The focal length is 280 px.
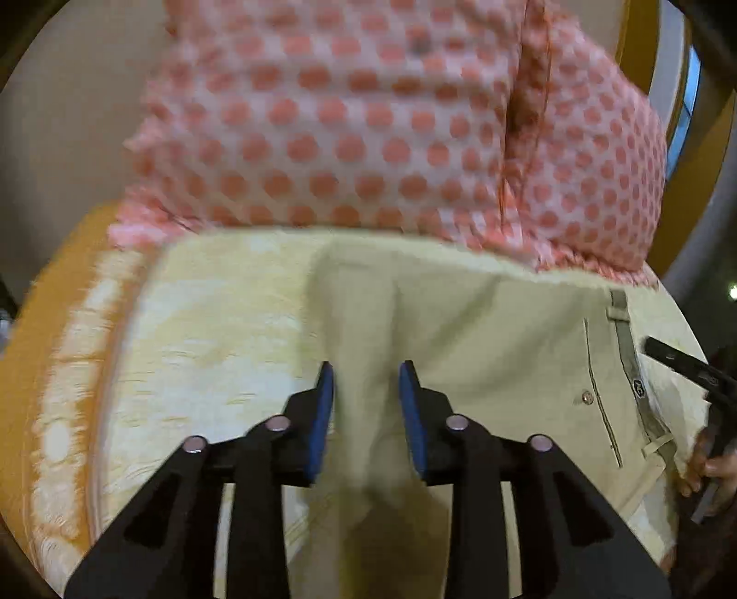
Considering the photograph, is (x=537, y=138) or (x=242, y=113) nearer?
(x=242, y=113)

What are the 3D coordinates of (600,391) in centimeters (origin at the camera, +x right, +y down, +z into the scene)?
(18.5, 7.1, 15.9)

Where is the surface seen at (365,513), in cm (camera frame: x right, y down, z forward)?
(-0.1, 8.8, 9.3)

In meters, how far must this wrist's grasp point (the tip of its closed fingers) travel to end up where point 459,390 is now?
0.052

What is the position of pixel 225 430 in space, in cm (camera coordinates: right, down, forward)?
(-8.2, 7.5, 13.7)

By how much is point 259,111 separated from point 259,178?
0.068 m

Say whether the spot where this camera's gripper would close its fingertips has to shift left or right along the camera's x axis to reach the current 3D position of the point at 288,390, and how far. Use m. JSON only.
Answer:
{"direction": "left", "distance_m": 0.048}

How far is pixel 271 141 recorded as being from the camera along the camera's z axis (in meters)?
0.223

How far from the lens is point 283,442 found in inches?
2.81

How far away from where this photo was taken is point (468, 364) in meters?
0.149

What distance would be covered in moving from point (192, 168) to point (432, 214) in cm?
25.9

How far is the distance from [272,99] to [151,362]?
9.64 inches

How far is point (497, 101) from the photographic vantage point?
24.9cm

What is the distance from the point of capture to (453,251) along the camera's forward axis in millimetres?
293

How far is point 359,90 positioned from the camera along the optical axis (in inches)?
8.44

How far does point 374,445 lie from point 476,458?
0.059 meters

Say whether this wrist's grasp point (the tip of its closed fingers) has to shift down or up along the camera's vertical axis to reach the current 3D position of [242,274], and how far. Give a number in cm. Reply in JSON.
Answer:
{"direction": "up", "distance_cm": 5.8}

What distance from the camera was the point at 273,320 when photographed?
0.198 m

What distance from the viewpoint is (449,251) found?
29.2 cm

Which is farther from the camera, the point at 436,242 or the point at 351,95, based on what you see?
the point at 436,242

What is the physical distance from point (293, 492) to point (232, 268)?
18.8cm

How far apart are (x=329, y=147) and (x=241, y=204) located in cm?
10.5

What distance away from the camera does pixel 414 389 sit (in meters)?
0.092

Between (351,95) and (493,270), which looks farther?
(493,270)

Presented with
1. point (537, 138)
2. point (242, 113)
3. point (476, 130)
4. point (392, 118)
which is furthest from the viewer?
point (537, 138)

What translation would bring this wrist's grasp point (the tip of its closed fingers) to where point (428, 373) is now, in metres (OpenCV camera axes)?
(0.032, 0.003, 0.013)

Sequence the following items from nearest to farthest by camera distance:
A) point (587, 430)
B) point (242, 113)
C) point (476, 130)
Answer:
point (587, 430) → point (242, 113) → point (476, 130)
